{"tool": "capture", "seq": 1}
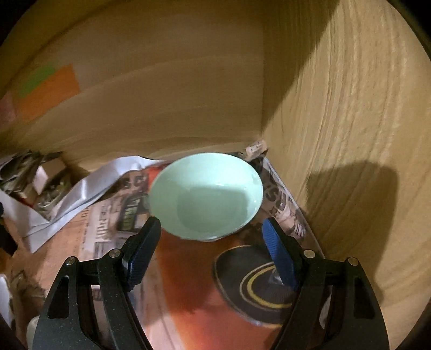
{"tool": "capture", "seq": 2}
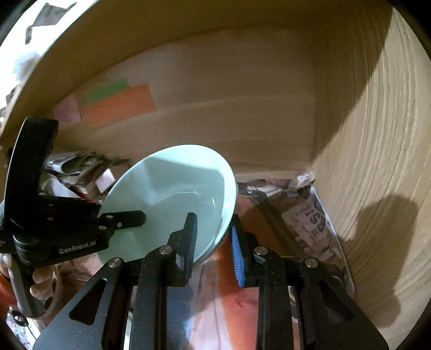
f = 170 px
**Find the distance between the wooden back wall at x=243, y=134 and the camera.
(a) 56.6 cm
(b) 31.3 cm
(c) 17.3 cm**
b

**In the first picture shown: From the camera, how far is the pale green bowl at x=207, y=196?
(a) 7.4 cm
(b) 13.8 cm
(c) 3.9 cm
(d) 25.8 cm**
d

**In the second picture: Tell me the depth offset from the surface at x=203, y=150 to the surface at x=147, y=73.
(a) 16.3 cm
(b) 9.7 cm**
b

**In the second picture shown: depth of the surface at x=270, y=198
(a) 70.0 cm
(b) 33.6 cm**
b

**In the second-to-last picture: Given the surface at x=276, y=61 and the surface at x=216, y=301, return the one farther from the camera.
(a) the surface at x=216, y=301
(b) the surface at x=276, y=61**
b

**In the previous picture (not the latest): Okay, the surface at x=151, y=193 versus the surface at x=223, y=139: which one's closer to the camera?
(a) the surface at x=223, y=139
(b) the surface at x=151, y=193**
b

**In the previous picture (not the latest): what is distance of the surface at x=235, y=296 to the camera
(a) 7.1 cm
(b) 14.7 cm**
b

